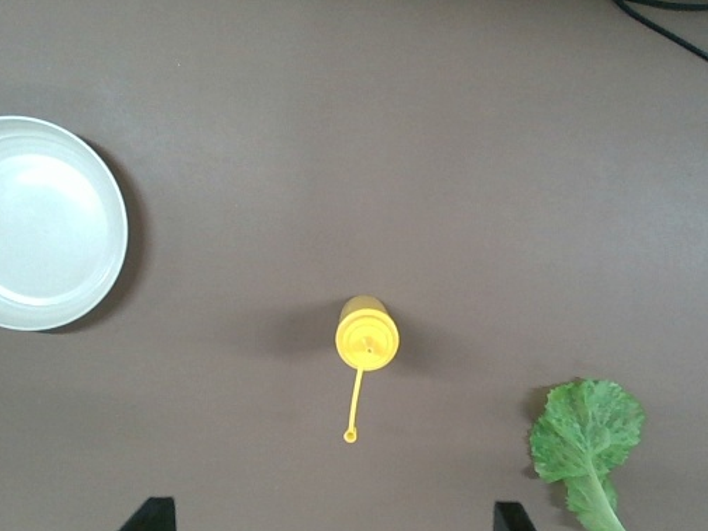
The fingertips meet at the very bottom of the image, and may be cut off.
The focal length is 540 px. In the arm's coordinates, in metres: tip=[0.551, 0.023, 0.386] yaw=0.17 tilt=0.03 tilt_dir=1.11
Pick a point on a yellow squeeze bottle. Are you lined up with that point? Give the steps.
Yellow squeeze bottle: at (366, 338)
Spot straight below the gripper: (352, 366)
Gap right in the image ≈ 0.011 m
Gap up in the image ≈ 0.021 m
Image right, in the arm's axes = (cos(yaw), sin(yaw)) = (cos(0.17), sin(0.17)) = (0.986, 0.169)
Image up, in the arm's axes = (-sin(yaw), cos(yaw)) = (-0.169, 0.986)
Move = gap right × image right + gap up × image up = 0.011 × (0.986, 0.169) + 0.021 × (-0.169, 0.986) = (0.007, 0.023) m
Goal = tip + move = (0.551, 0.023) + (0.007, 0.023) = (0.558, 0.046) m
Length of the move = √(0.007² + 0.023²) = 0.024 m
Lined up (within 0.02 m)? 0.024 ≥ 0.02, so no
